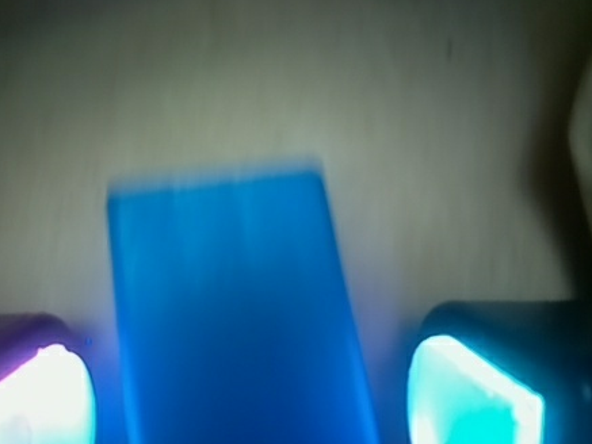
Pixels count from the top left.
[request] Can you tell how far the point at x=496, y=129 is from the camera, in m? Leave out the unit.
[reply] 0.081
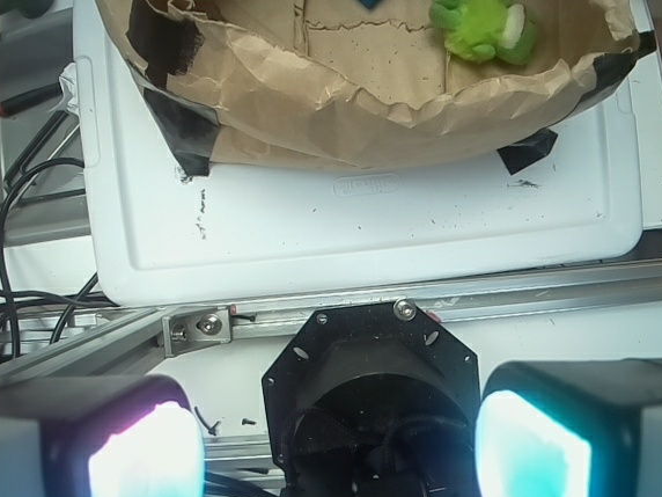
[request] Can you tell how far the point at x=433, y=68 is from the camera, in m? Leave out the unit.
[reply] 0.273
